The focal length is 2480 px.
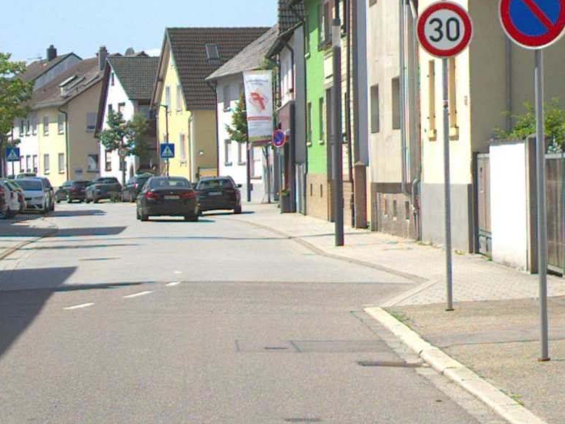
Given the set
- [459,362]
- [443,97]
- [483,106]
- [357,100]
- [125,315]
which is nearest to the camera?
[459,362]

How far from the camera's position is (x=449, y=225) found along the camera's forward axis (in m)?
48.2

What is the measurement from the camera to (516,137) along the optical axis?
41874 millimetres

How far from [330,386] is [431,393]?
0.95 meters

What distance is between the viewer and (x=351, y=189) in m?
74.0

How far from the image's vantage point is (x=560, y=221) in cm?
3355

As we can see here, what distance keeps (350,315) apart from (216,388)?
8889 millimetres

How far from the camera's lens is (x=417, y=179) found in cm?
5219

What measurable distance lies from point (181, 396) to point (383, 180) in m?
46.7

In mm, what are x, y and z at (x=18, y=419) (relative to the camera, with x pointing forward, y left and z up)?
(15307, 1631, -1269)

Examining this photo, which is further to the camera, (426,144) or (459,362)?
(426,144)

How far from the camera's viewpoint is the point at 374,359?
20480mm

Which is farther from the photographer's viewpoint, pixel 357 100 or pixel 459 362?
pixel 357 100

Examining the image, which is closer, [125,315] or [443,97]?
[125,315]

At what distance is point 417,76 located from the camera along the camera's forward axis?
52790 mm

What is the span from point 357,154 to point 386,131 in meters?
9.91

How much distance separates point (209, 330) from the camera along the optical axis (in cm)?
2377

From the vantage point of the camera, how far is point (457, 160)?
153 ft

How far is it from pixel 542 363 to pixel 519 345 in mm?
1756

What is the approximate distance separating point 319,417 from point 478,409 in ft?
4.31

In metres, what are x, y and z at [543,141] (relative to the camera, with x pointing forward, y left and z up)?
(33.90, -3.57, 0.96)

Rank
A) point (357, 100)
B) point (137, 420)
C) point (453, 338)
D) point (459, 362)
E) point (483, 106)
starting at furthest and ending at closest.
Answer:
point (357, 100)
point (483, 106)
point (453, 338)
point (459, 362)
point (137, 420)

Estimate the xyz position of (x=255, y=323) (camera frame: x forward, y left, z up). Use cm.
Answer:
(2485, 27, -111)
